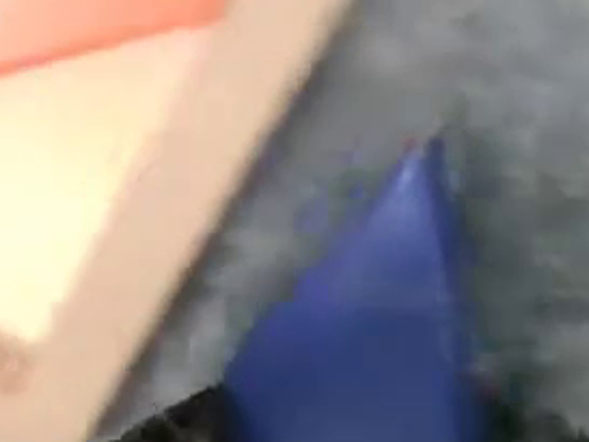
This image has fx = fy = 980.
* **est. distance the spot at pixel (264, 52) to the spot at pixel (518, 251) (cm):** 3.7
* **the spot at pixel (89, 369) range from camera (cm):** 11.3
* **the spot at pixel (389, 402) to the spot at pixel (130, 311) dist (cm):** 3.1
